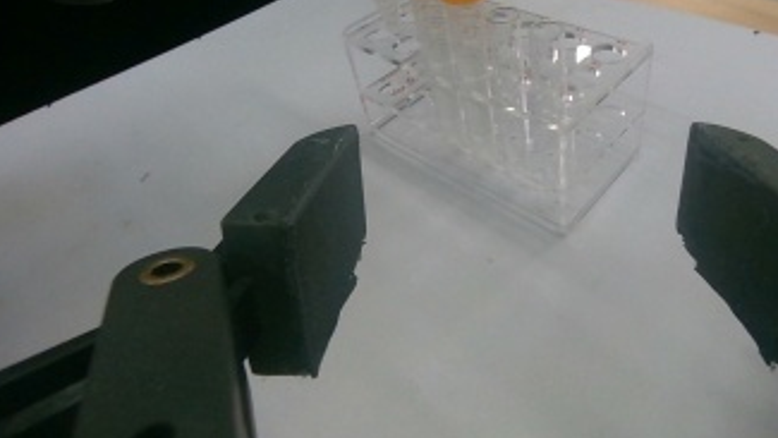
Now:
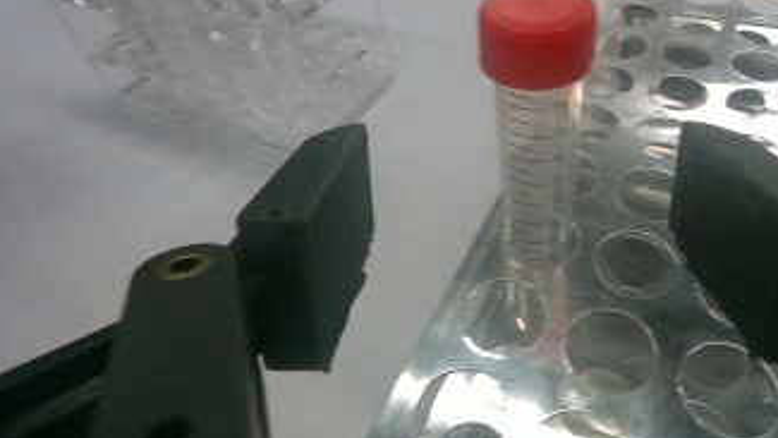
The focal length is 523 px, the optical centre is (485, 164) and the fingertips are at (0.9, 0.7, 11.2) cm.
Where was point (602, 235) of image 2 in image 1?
out of view
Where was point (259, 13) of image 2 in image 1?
[558, 94]
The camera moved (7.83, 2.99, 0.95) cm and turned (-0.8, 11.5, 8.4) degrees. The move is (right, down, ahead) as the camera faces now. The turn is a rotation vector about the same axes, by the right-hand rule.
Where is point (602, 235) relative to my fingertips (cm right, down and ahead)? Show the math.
Same point in image 1: out of view, so can't triangulate
Estimated depth: about 13.0 cm
Right of the camera = (x - centre x) * depth / focal length = (602 - 485) * 13.0 / 523 = 2.9 cm
Down from the camera = (y - centre y) * depth / focal length = (235 - 164) * 13.0 / 523 = 1.8 cm
From the fingertips = (right, down, depth) - fingertips = (2.9, 1.8, 13.0) - (0.9, 0.7, 11.2) = (2.0, 1.1, 1.8) cm
If I closed now, would that point be between the fingertips? maybe
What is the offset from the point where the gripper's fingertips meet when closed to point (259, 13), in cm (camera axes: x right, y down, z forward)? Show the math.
Same point in image 1: (558, 94)
Lens distortion: small
Without the rotation = (558, 94) rotated by (0.8, -11.5, -8.4) degrees = (441, 85)
Shift in x = 441 - 259 = 182 px
Pixels from centre = 441 - 485 = -44 px
Depth = (focal length * move right - pixels from centre * move ahead) / shift = (523 * 7.83 - (-44) * 0.95) / 182 = (4095.09 - (-41.8)) / 182 = 4136.89 / 182 = 22.7 cm
Right of the camera = (x - centre x) * depth / focal length = (259 - 485) * 22.7 / 523 = -9.8 cm
Down from the camera = (y - centre y) * depth / focal length = (13 - 164) * 22.7 / 523 = -6.6 cm
From the fingertips = (right, down, depth) - fingertips = (-9.8, -6.6, 22.7) - (0.9, 0.7, 11.2) = (-10.7, -7.3, 11.5) cm
If I closed now, would that point be between the fingertips? no
